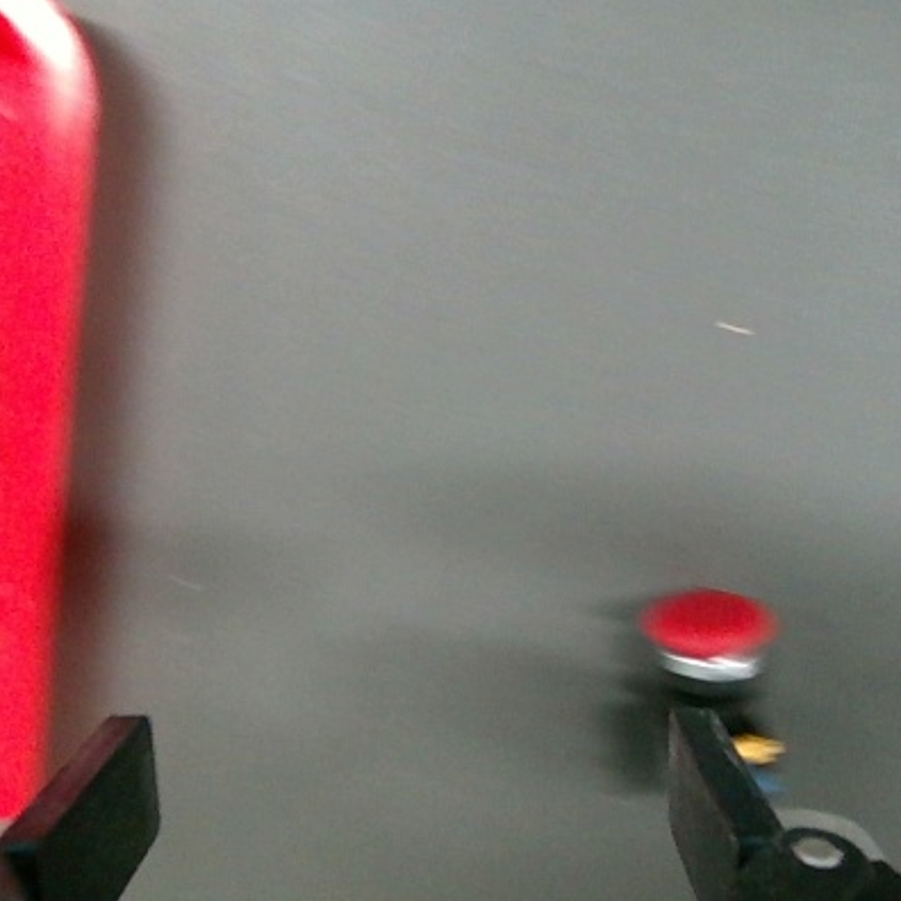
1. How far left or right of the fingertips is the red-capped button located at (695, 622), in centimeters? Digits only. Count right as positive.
8.5
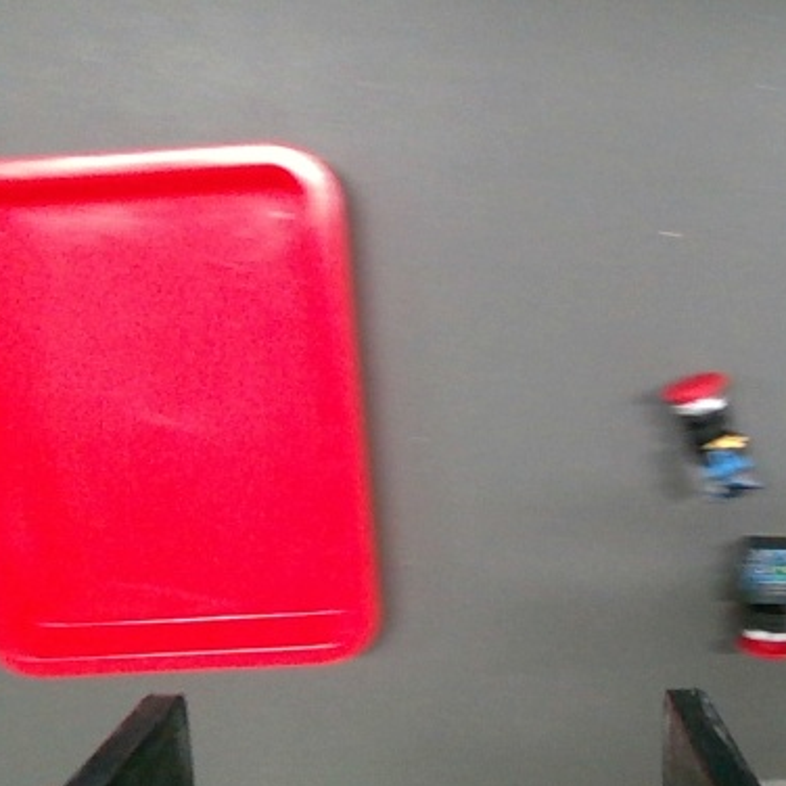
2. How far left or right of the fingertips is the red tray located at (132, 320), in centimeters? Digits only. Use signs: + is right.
-21.6
